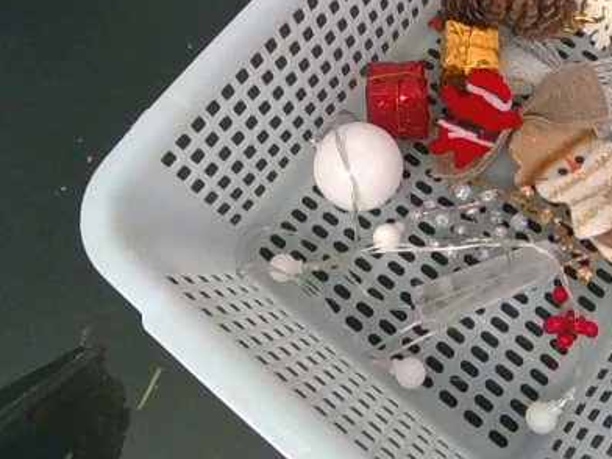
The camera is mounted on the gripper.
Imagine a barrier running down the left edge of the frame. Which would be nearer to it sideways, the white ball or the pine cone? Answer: the white ball
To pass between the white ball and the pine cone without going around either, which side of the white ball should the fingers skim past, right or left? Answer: right
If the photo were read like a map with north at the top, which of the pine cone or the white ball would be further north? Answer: the pine cone
